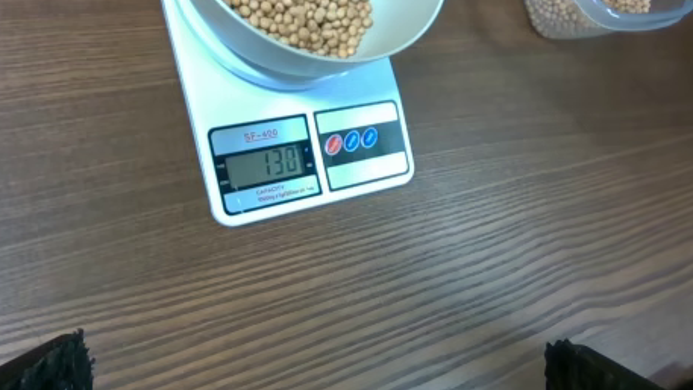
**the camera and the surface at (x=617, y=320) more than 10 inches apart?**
Yes.

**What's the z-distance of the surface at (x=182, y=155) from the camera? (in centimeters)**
Maybe 31.1 centimeters.

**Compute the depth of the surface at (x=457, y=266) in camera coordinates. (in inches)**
Somewhere near 15.2 inches.

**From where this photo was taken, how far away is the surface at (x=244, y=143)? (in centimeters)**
Depth: 30.9 centimeters.

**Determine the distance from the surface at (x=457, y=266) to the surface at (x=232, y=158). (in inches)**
The distance is about 7.6 inches.

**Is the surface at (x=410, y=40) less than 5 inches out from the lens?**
No.

